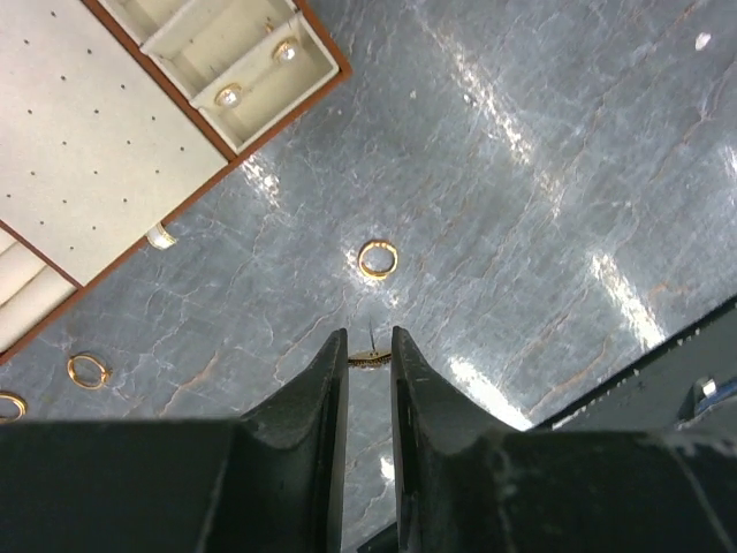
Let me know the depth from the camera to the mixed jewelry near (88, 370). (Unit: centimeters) 24.4
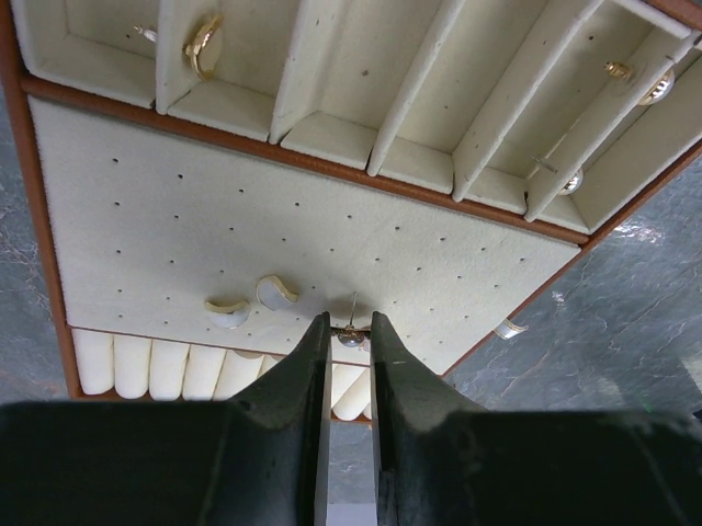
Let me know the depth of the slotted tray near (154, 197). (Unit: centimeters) 10.8
